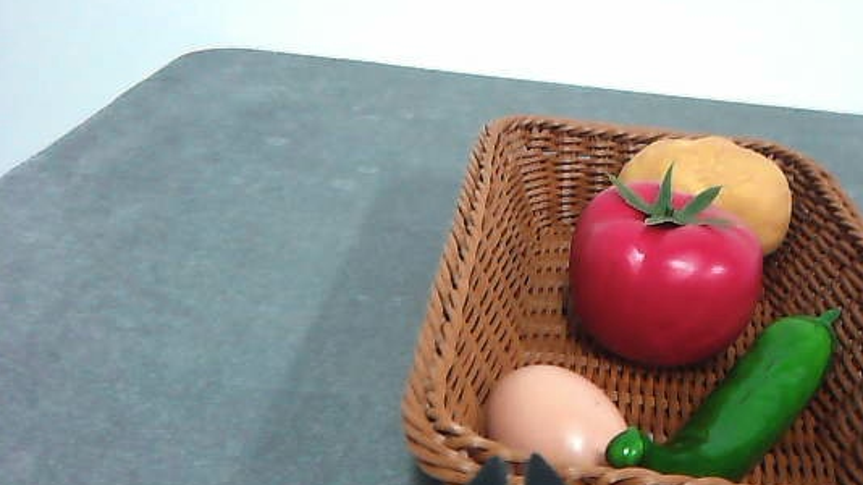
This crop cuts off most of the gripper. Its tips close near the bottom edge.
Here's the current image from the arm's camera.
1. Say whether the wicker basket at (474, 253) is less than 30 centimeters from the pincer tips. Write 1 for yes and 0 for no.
1
